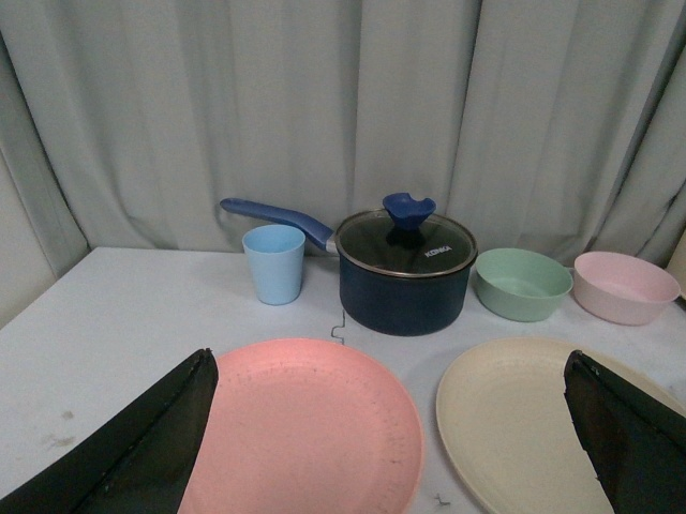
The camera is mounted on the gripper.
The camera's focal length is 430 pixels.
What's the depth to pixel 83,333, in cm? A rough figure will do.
50 cm
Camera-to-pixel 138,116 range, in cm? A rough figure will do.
54 cm
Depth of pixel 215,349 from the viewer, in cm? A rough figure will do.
49 cm
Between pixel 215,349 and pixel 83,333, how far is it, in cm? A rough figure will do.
17 cm
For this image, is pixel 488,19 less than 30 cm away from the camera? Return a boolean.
false
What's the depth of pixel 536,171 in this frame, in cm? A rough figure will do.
55 cm
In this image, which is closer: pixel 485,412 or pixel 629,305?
pixel 485,412
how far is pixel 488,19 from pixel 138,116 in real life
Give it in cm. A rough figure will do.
43 cm
